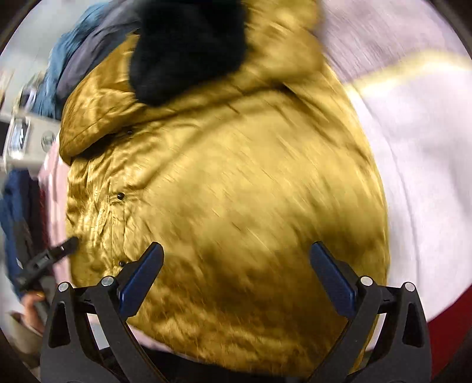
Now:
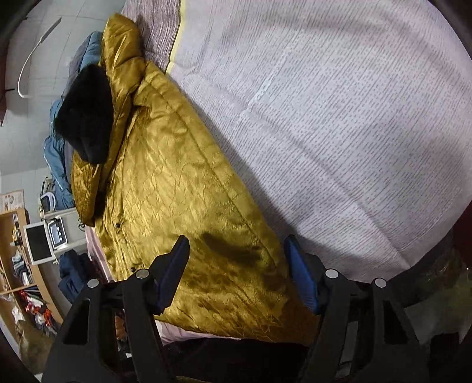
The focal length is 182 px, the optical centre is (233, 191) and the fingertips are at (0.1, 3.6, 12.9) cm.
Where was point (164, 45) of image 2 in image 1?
[351, 61]
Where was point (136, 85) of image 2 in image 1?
[309, 70]
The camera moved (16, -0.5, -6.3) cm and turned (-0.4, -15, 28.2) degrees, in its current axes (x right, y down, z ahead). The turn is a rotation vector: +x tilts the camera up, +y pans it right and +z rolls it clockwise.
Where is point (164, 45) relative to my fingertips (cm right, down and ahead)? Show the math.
Match in image 1: (351, 61)
Lens distortion: too large to triangulate
Depth by eye ≈ 15.6 cm
Right of the camera ≈ -8.5 cm
Down from the camera ≈ -17.9 cm
From the fingertips = (right, down, depth) - fingertips = (-8.5, -17.9, 15.6) - (0.1, 3.6, 12.9) = (-8.6, -21.5, 2.7) cm
Would closing now pinch that exact spot? no
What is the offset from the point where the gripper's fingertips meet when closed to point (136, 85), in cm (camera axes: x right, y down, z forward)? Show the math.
Match in image 1: (309, 70)
Lens distortion: too large to triangulate
Depth by eye ≈ 17.5 cm
Right of the camera ≈ -12.2 cm
Down from the camera ≈ -13.3 cm
From the fingertips = (right, down, depth) - fingertips = (-12.2, -13.3, 17.5) - (0.1, 3.6, 12.9) = (-12.3, -16.9, 4.6) cm
Would closing now pinch that exact spot? no
